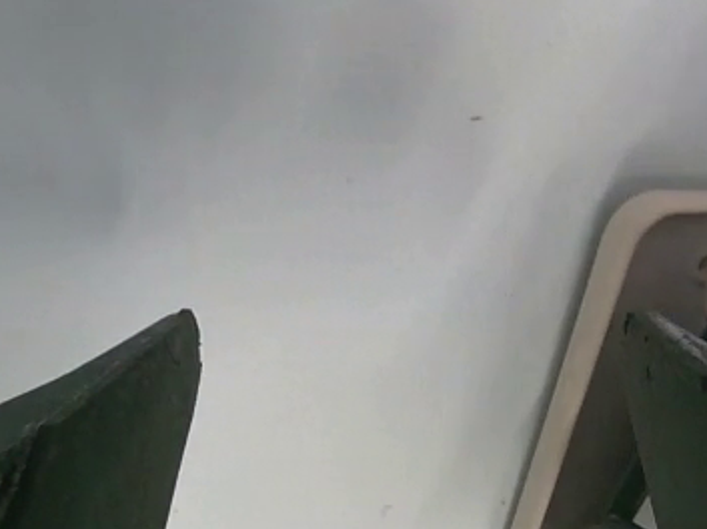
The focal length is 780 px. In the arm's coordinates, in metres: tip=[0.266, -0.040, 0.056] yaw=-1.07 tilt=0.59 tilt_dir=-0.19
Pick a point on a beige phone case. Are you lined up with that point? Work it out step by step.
Beige phone case: pixel (675, 253)
Where the gripper would land: (330, 234)
Error right in the image ≈ 0.107 m
Error up in the image ≈ -0.025 m
Image right, in the arm's axes = (cos(yaw), sin(yaw)) = (cos(-1.07), sin(-1.07)) = (0.480, -0.877)
Image up, in the arm's axes = (-sin(yaw), cos(yaw)) = (0.877, 0.480)
Move = error right × image right + error up × image up = 0.107 × (0.480, -0.877) + (-0.025) × (0.877, 0.480) = (0.029, -0.106) m
Target = tip + move = (0.266, -0.040) + (0.029, -0.106) = (0.295, -0.146) m
Distance to move = √(0.029² + (-0.106)²) = 0.110 m
Lined up (within 0.02 m)? 0.110 ≥ 0.02, so no
